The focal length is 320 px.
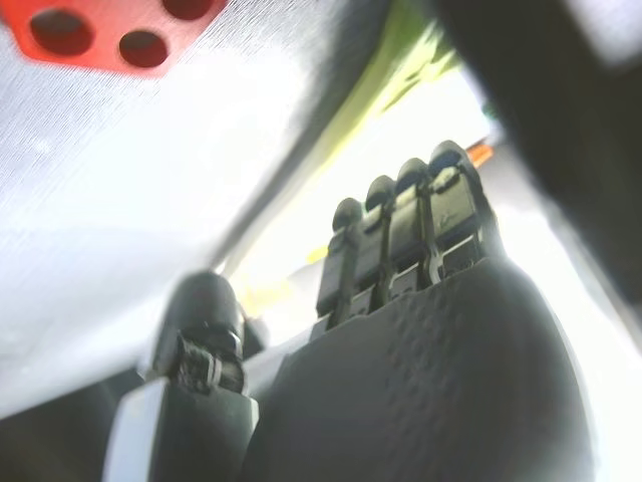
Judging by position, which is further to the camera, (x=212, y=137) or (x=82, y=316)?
(x=82, y=316)

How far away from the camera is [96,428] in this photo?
26.46 inches

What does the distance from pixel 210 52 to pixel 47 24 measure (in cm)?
4.2

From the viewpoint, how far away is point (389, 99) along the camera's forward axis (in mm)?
153

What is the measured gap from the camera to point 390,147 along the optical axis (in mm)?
263

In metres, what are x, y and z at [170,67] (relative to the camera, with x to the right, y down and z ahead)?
(-0.049, -0.052, 0.093)

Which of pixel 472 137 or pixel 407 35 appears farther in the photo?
pixel 472 137

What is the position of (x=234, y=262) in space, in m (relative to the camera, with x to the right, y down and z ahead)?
(-0.108, 0.013, 0.333)

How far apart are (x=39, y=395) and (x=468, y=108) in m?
0.745

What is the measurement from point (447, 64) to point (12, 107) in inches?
6.20

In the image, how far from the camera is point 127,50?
0.088 metres

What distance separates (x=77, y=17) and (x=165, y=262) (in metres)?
0.211

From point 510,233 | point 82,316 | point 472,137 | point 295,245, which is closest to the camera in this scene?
point 82,316

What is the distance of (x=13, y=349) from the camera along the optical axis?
0.271m

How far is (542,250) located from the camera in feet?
1.642

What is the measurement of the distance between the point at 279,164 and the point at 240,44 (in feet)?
0.306

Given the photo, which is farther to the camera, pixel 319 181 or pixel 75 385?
pixel 75 385

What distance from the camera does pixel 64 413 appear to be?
641 mm

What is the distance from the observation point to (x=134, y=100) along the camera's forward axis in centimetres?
10.8

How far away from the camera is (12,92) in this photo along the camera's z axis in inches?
3.38

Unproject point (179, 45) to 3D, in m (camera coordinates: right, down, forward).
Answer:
(-0.044, -0.056, 0.088)

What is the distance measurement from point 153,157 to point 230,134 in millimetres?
34

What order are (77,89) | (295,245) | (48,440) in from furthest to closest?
(48,440), (295,245), (77,89)
